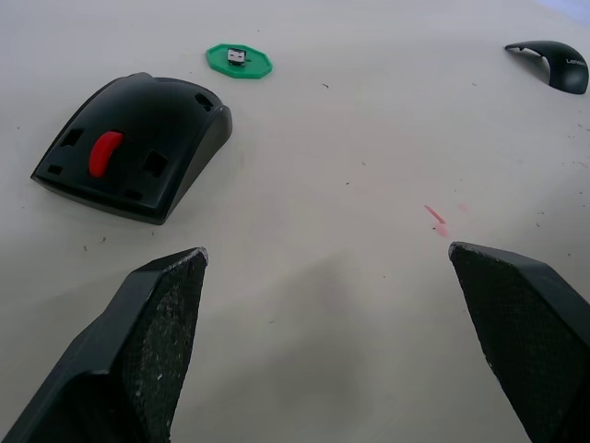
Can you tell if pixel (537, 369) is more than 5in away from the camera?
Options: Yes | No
No
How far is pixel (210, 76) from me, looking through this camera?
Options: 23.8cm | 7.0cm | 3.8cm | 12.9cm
23.8cm
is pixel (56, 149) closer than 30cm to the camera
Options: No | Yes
Yes
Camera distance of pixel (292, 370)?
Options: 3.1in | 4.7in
4.7in
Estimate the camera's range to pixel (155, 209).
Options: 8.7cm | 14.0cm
14.0cm
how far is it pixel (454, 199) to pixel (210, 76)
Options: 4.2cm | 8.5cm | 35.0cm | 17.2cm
17.2cm
